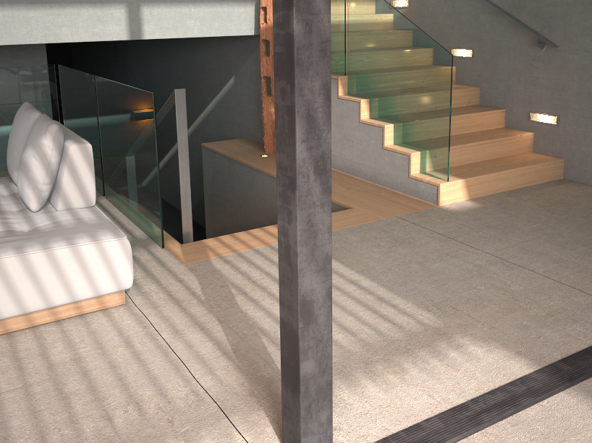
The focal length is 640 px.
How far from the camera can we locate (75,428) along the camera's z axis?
238 cm

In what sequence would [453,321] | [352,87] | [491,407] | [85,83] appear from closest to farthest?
[491,407] → [453,321] → [85,83] → [352,87]

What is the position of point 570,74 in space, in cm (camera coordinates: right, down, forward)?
(226, -121, 518)

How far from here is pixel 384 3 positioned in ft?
16.3

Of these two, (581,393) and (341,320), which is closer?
(581,393)

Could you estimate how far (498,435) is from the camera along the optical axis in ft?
7.69

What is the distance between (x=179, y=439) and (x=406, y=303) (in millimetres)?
1393

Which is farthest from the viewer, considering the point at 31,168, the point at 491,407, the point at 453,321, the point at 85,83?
the point at 85,83

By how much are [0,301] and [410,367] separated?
1.82 metres

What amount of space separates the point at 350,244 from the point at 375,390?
157 cm

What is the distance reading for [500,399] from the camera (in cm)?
250

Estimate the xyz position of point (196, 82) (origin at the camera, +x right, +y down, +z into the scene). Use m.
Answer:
(-1.32, -1.84, 8.33)

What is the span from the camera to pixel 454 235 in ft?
13.7

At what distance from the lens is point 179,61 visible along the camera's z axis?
28.7ft

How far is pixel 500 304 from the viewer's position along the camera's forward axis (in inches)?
128

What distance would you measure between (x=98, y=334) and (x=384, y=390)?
134 cm

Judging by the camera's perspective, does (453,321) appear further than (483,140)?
No

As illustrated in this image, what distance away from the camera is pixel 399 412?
8.01ft

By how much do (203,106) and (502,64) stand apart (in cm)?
401

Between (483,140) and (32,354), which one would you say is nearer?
(32,354)

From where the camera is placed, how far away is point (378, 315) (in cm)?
316

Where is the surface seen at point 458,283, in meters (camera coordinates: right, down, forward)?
(0.87, 0.33, 3.49)

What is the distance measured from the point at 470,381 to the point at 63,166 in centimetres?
236
